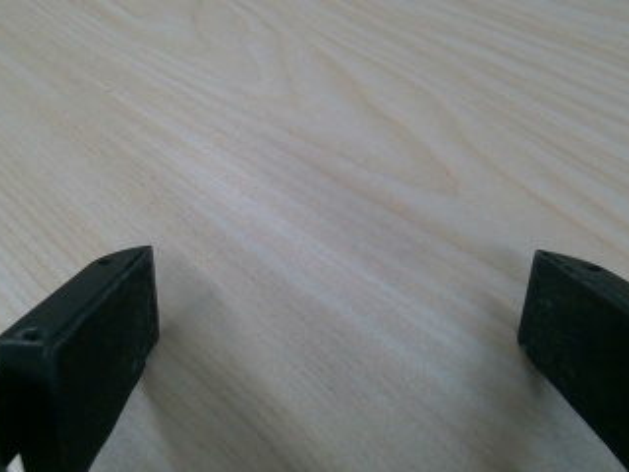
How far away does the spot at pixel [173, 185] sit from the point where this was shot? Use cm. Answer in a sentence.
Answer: The estimated depth of the spot at pixel [173, 185] from the camera is 12.0 centimeters.
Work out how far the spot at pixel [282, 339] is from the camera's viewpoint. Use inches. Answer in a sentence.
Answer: From where the picture was taken, the spot at pixel [282, 339] is about 4.0 inches away.
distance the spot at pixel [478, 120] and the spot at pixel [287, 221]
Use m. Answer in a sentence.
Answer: The 3D distance between the spot at pixel [478, 120] and the spot at pixel [287, 221] comes to 0.070 meters.
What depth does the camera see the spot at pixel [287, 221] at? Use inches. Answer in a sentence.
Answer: Relative to the camera, the spot at pixel [287, 221] sits at a depth of 4.6 inches.
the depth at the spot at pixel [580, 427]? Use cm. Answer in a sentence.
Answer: From where the picture was taken, the spot at pixel [580, 427] is about 9.6 centimeters away.
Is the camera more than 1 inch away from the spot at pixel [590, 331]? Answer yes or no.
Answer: Yes.
